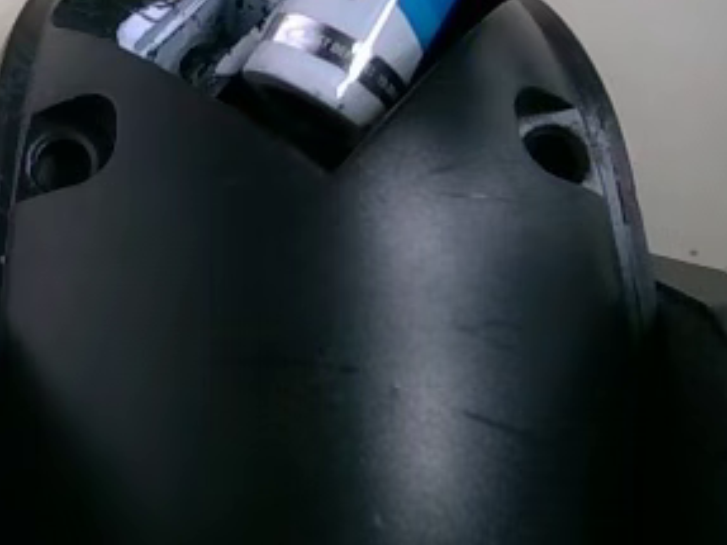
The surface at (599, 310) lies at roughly 3 in from the camera.
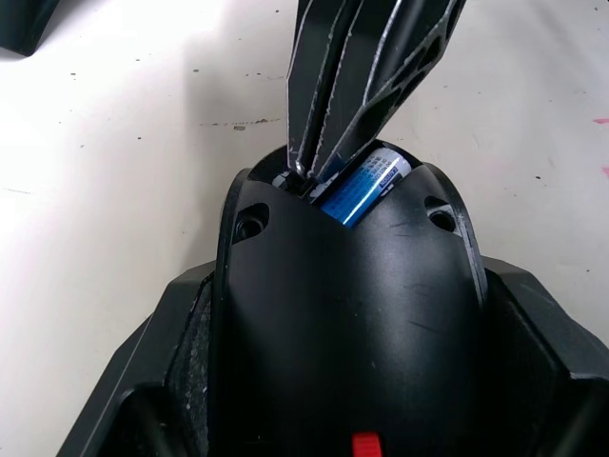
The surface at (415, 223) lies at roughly 3 in from the camera.
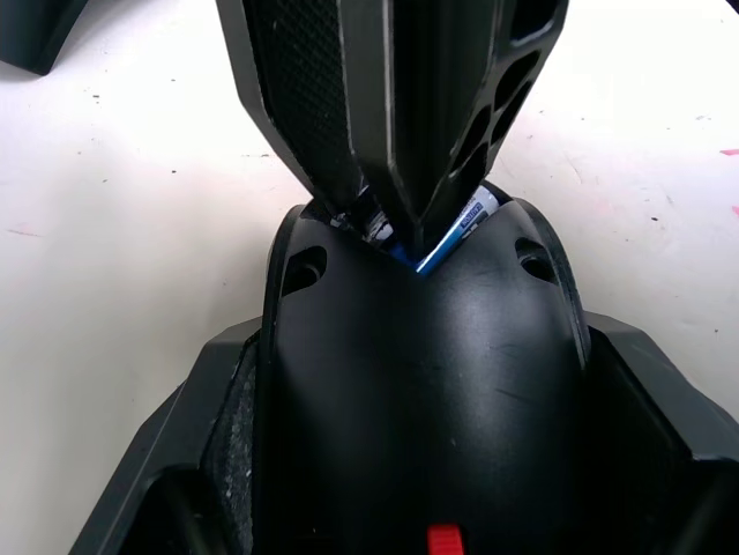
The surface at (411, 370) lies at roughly 3 in from the camera.
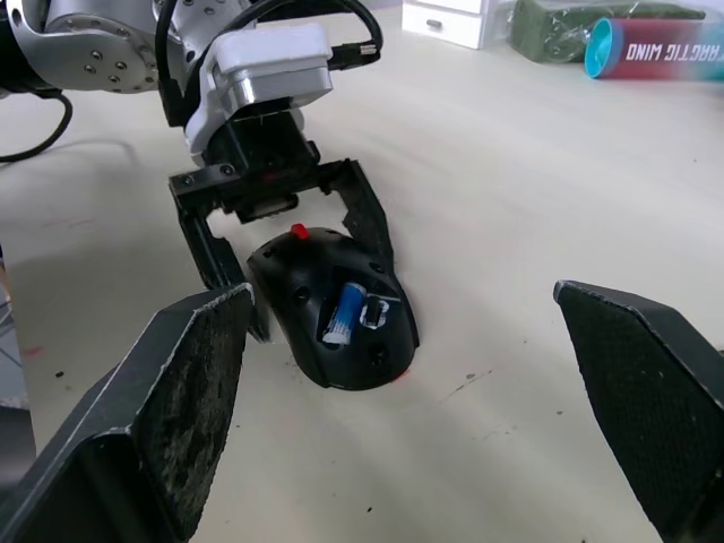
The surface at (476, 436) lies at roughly 7 in from the camera.
